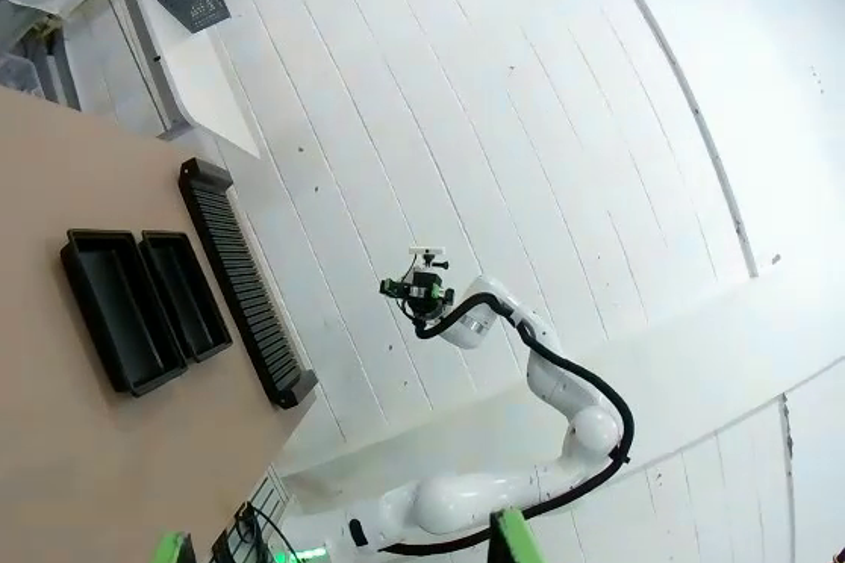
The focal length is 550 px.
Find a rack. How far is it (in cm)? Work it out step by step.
Pixel: (244, 279)
Endpoints: (193, 158), (297, 403)
Size in the image = √((297 − 193)² + (403 − 158)²) = 266 px
True size ≈ 48.0 cm
Depth = focal length × true size ÷ size in the image = 550 × 48.0 ÷ 266 = 99.2 cm
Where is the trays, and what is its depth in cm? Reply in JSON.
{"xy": [147, 304], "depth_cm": 63.9}
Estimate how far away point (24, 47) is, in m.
1.833
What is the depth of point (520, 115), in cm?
198.1
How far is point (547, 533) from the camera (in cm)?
226.6
